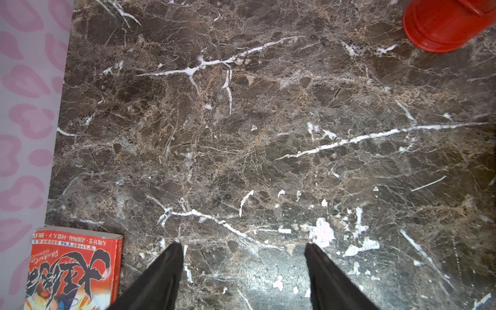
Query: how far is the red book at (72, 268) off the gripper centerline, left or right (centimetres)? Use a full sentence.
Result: The arm's lateral step to align the jaws with the red book at (72, 268) is 27 cm left.
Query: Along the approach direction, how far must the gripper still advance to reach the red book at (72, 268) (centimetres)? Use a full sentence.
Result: The fingertips would come level with the red book at (72, 268) after a forward move of 11 cm.
